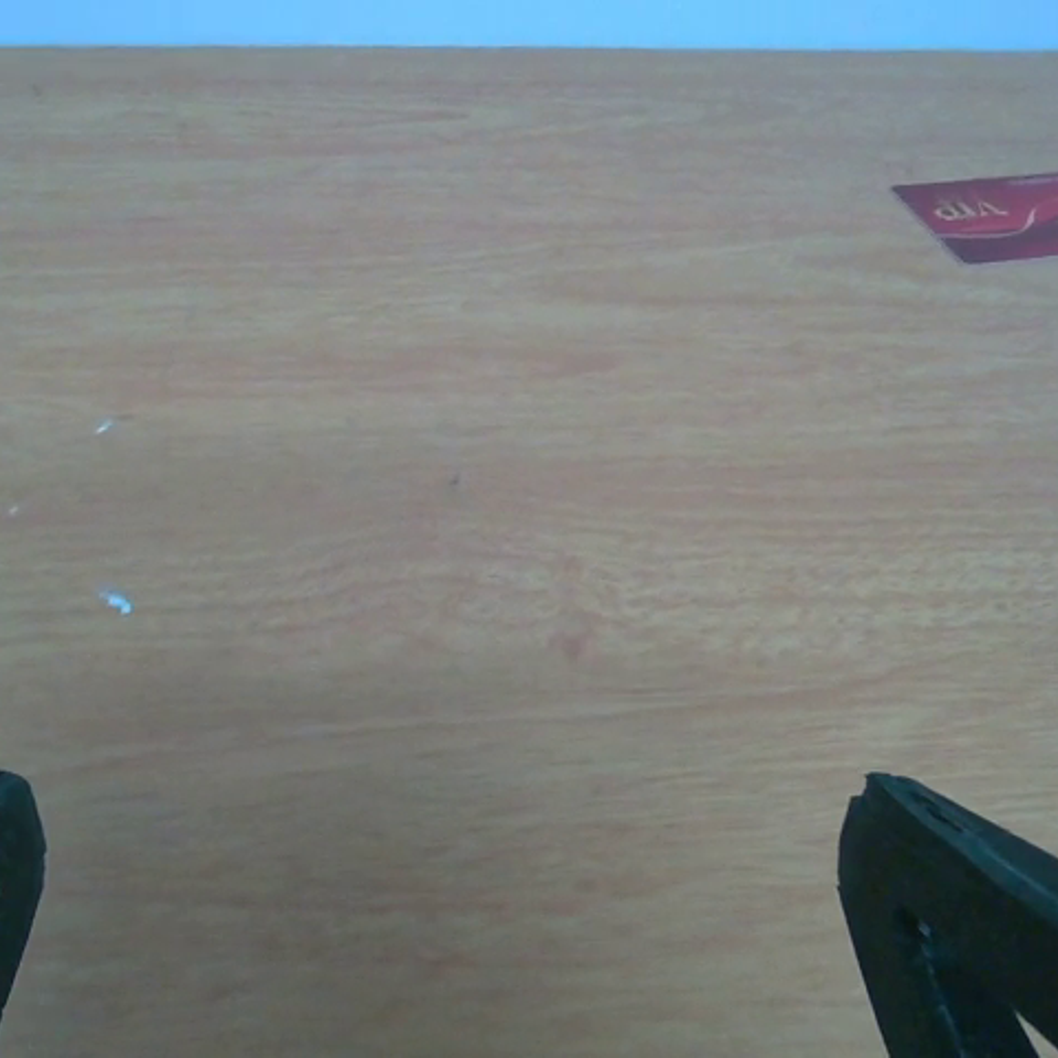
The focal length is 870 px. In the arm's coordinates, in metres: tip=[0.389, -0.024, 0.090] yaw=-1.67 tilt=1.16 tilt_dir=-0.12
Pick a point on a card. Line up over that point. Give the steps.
Card: pixel (1048, 214)
Going straight down, the gripper lands at: (418, 997)
Error right in the picture: about 0.241 m
Error up in the picture: about 0.279 m
Picture right, in the arm's axes = (cos(yaw), sin(yaw)) = (cos(-1.67), sin(-1.67)) = (-0.099, -0.995)
Picture up, in the arm's axes = (-sin(yaw), cos(yaw)) = (0.995, -0.099)
Move = error right * picture right + error up * picture up = 0.241 * (-0.099, -0.995) + 0.279 * (0.995, -0.099) = (0.254, -0.267) m
New position = tip + move = (0.389, -0.024) + (0.254, -0.267) = (0.643, -0.291) m
Length of the move = sqrt(0.254^2 + (-0.267)^2) = 0.369 m
Already lined up (within 0.02 m)? 0.369 >= 0.02, so no
